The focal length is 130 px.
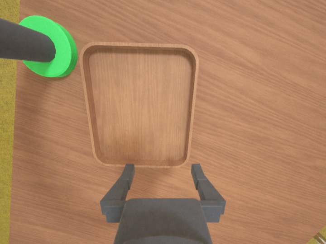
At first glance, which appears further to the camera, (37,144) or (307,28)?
(37,144)

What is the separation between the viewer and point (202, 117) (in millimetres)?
272

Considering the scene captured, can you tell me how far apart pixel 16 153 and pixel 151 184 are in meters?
0.312

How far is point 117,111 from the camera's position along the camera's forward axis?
267mm

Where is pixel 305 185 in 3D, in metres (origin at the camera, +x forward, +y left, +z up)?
(0.322, -0.340, -0.152)

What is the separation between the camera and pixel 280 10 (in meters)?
0.216

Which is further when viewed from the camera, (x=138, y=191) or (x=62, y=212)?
(x=62, y=212)

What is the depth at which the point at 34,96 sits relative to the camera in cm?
26.2

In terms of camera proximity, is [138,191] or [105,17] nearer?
[105,17]

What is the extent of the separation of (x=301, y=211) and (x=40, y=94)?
26.13 inches

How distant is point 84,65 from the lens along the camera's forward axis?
0.737 ft

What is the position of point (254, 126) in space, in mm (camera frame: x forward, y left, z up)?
(277, -187, -9)

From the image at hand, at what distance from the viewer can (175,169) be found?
0.311m

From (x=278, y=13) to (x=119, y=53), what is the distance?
26.7 cm

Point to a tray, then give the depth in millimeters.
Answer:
(139, 102), 261 millimeters

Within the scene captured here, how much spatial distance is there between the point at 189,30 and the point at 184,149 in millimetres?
221

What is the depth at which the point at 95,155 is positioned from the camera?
274mm

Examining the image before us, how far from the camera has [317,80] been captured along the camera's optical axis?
0.249 m
